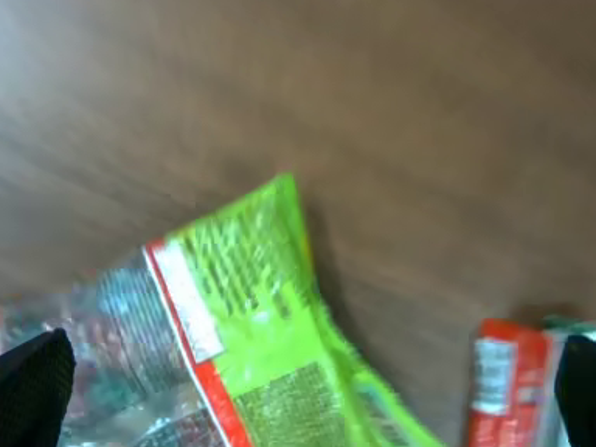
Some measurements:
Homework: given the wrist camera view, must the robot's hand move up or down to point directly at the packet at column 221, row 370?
down
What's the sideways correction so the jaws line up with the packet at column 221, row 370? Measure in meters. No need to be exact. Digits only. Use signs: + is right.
-0.04
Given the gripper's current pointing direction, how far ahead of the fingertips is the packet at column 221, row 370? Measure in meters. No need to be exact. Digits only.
0.08
